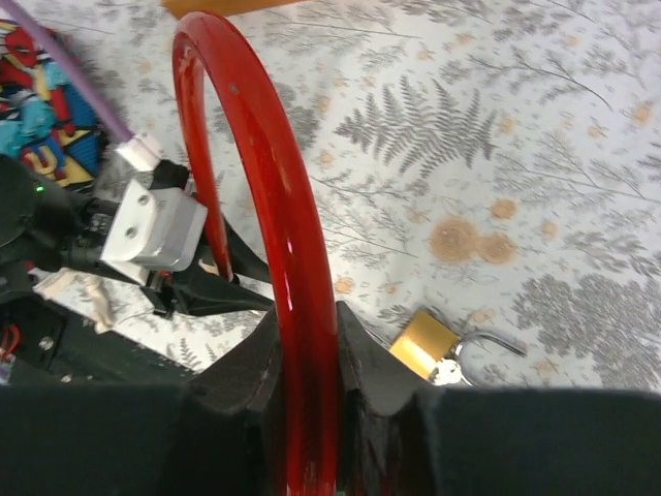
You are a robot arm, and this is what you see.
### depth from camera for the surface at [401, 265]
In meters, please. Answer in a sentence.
In camera coordinates, the surface at [401, 265] has a depth of 0.453 m.

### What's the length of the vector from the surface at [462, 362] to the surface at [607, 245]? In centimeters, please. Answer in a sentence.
From the surface at [462, 362] to the surface at [607, 245] it is 17.3 cm.

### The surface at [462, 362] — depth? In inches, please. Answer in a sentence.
The surface at [462, 362] lies at roughly 17.3 in from the camera.

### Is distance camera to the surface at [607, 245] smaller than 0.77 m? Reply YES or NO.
YES

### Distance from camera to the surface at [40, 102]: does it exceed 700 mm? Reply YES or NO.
NO

